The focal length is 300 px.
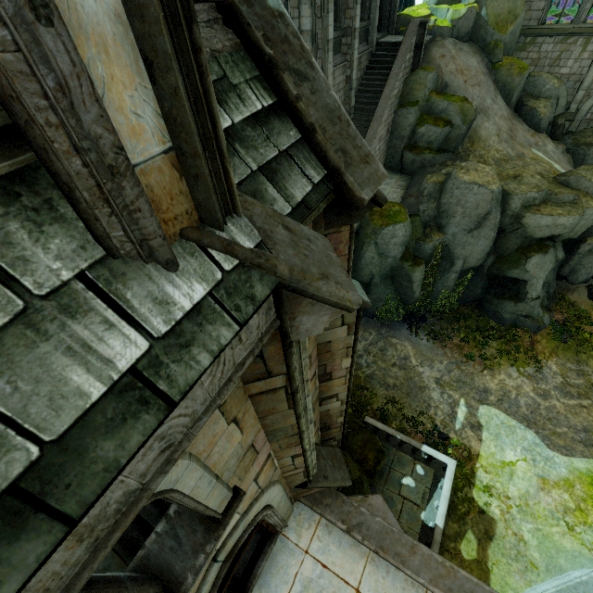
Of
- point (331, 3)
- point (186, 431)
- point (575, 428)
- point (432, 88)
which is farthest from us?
point (432, 88)

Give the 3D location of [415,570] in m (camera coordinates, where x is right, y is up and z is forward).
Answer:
(2.65, -6.09, 6.59)

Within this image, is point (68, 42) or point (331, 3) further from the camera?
point (331, 3)

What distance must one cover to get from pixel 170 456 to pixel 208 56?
11.0ft

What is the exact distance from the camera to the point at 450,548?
11.0 metres

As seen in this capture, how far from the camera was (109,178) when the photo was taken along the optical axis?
3.73ft

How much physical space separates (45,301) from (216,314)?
709 mm

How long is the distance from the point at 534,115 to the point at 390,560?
25713 millimetres

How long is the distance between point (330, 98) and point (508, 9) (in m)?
24.8

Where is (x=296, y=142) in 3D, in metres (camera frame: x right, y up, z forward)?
(-0.01, 1.77, 3.40)

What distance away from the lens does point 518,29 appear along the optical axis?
62.4 feet

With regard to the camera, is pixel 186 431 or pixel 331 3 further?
pixel 331 3

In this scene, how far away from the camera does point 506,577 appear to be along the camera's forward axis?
10.6 m

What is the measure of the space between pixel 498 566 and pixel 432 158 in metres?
19.6

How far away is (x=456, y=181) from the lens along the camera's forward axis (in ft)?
48.4

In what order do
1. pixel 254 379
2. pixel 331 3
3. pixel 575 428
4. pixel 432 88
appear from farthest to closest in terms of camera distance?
pixel 432 88, pixel 575 428, pixel 331 3, pixel 254 379

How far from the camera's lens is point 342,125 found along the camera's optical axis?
12.0ft

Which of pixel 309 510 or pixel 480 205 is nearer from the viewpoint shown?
pixel 309 510

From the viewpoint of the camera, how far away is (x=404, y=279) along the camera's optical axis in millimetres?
16812

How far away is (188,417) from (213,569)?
3509 mm

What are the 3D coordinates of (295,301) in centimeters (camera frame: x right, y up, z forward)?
(-1, -4, 221)

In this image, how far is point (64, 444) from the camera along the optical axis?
1.13 meters

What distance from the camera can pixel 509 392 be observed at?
15.4 m
